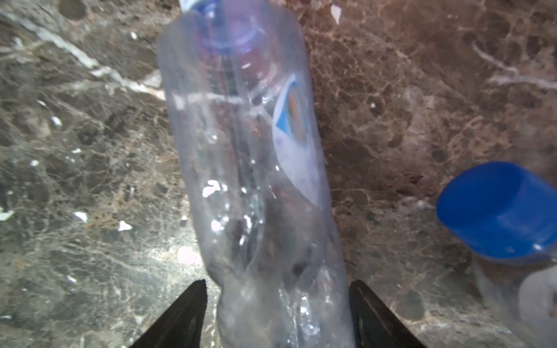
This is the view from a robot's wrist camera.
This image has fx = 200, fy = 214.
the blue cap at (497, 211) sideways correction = 3 inches to the right
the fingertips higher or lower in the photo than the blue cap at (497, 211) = lower
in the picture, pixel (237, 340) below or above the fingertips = below
